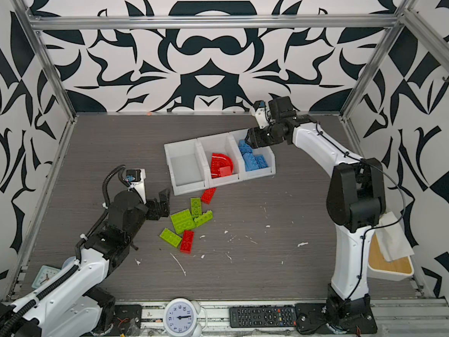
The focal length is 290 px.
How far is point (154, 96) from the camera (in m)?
1.218
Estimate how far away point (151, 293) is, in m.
0.804
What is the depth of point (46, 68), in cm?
108.2
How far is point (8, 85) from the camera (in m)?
0.874
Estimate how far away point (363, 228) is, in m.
0.586
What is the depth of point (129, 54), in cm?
106.5
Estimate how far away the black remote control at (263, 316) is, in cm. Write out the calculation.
True size ≈ 17.9 cm
Opposite edges: (229, 316), (297, 316)
Apparent size = 297 − 229 = 68 px
Distance from the camera = focal length × true size / apparent size = 290 × 17.9 / 68 = 76.3 cm
